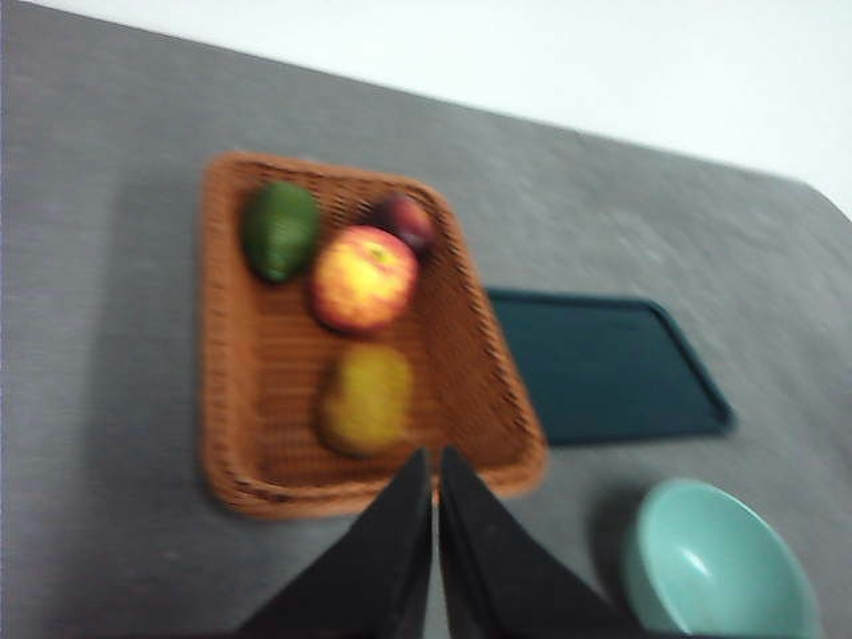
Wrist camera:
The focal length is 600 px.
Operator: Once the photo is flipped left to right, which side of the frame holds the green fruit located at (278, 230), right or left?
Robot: Right.
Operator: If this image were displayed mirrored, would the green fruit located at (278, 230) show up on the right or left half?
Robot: Right.
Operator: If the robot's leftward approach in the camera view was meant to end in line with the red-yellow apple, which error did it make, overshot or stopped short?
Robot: Stopped short.
